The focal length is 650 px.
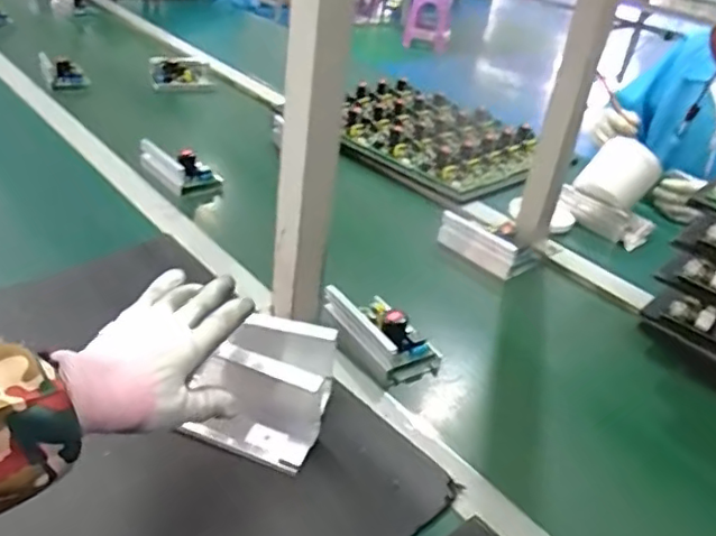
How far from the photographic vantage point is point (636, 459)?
0.684 metres

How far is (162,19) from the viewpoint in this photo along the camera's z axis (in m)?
2.187

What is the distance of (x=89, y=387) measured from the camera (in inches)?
15.45

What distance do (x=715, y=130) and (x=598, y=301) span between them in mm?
535

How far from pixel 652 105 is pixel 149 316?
1.132 meters

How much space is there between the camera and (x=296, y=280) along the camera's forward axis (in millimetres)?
670

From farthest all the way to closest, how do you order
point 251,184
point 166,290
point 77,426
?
1. point 251,184
2. point 166,290
3. point 77,426

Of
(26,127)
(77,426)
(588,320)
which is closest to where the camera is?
(77,426)

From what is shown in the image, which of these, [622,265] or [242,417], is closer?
[242,417]

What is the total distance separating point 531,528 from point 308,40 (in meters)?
0.441

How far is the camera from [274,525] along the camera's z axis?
0.512 m

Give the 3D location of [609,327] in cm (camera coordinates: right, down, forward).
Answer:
(32.0, 7.6, 82.7)

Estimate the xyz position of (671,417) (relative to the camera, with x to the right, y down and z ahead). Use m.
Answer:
(0.344, 0.164, 0.714)

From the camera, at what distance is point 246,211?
7.172 feet

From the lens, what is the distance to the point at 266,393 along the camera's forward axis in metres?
0.604

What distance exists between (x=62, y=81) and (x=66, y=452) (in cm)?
111.2

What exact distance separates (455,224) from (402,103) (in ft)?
1.524

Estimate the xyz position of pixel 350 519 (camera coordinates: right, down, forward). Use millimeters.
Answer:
(-6, 204, 527)

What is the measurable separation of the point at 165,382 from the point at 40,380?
0.264ft

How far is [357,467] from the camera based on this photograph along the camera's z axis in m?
0.570

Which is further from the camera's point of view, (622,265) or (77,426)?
(622,265)

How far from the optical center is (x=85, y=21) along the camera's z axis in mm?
1871

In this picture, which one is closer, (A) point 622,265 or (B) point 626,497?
(B) point 626,497
